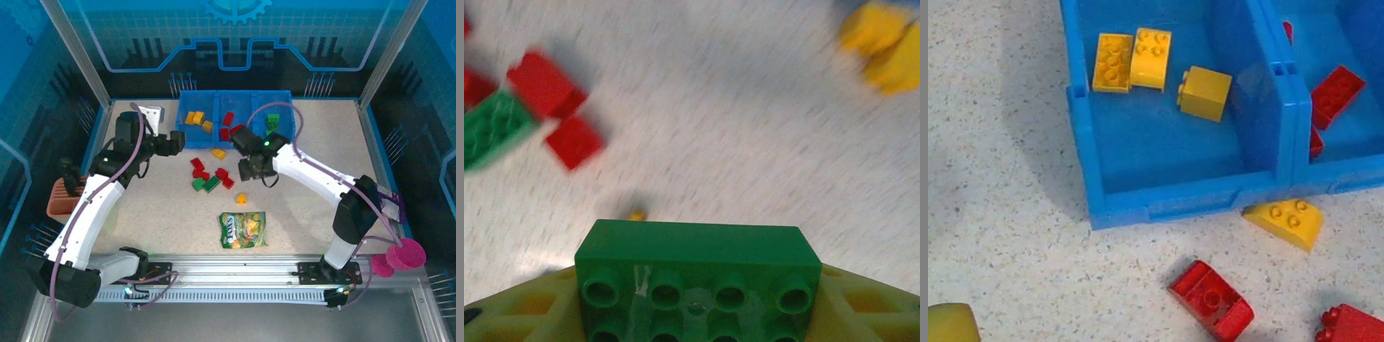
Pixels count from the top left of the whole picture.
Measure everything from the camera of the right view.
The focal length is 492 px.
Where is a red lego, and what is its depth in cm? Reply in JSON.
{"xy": [1335, 94], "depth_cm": 46.6}
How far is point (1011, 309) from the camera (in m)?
0.361
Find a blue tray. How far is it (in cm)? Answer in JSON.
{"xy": [1172, 194], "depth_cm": 36.0}
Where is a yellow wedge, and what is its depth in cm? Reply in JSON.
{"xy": [1291, 220], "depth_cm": 39.7}
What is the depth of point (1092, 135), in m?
0.324
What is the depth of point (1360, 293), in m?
0.395
